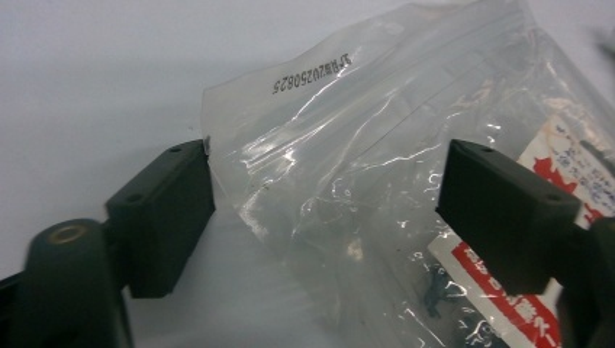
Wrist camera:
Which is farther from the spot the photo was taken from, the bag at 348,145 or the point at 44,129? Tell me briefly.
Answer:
The bag at 348,145 is farther.
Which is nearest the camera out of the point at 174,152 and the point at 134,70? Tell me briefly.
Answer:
The point at 174,152 is closer to the camera.
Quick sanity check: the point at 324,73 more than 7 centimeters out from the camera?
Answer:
yes
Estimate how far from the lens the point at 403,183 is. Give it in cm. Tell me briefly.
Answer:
Approximately 12.1 centimeters.
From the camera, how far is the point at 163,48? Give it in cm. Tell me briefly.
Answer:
Depth: 11.0 centimeters.
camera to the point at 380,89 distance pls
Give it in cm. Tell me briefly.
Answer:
Around 13.4 centimeters.
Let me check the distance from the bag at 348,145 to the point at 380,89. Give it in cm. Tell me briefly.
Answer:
Somewhere around 3.3 centimeters.
